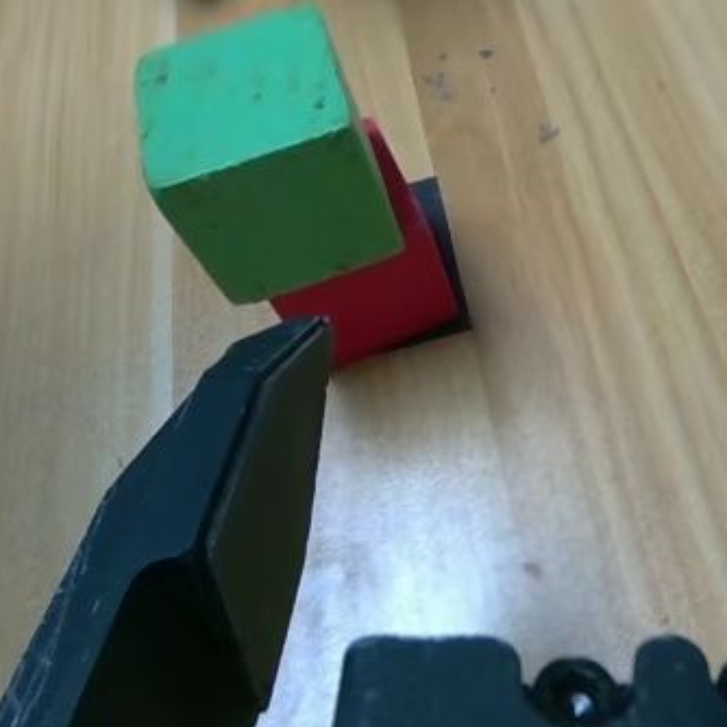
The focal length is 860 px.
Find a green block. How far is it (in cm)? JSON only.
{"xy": [262, 173], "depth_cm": 16.2}
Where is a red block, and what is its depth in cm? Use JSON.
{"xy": [382, 303], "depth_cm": 20.9}
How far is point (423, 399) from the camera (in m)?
0.21
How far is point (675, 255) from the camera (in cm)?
22.5
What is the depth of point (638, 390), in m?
0.20
